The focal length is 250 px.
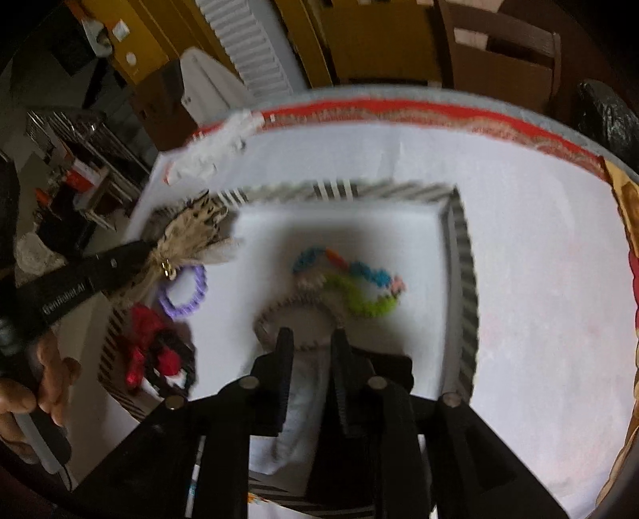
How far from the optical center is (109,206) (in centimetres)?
218.8

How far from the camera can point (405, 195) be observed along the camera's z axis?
16.9 centimetres

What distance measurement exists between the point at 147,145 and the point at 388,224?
2562 millimetres

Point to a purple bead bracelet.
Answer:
(185, 291)

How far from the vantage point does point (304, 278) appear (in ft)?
0.624

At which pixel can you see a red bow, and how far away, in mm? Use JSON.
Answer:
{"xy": [146, 343], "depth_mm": 188}

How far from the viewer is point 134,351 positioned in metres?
0.197

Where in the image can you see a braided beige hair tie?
[297, 315]

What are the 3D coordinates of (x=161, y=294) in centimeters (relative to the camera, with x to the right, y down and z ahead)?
(-16.1, 2.3, 23.4)

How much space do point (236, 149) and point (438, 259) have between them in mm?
296

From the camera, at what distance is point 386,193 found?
17.3cm

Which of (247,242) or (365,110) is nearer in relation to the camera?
(247,242)

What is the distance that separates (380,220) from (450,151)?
0.419ft

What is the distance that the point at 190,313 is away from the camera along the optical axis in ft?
0.706

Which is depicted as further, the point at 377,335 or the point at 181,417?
the point at 377,335

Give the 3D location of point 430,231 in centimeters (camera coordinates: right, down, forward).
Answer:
(9.7, -3.3, 17.5)

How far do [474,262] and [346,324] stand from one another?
0.096 meters

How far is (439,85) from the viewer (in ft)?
1.635

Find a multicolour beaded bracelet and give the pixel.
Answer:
(352,283)

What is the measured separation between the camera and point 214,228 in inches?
7.83

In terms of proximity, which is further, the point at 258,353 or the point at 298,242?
the point at 298,242
